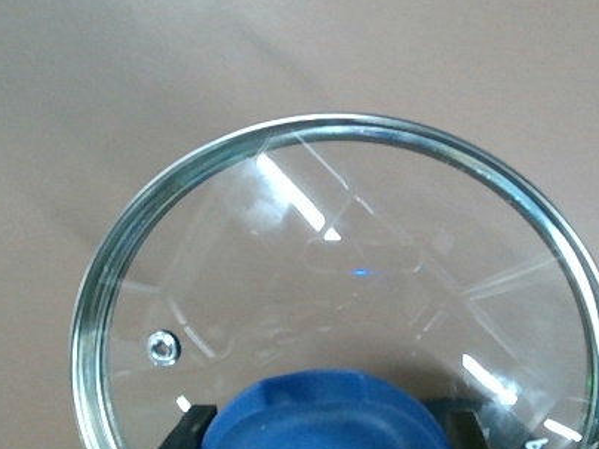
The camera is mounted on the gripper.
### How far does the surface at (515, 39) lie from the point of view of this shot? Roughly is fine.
0.37 m

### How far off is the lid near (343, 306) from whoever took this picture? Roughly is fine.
0.38 m

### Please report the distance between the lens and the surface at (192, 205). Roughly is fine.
0.37 m

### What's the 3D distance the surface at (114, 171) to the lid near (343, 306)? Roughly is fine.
0.18 m

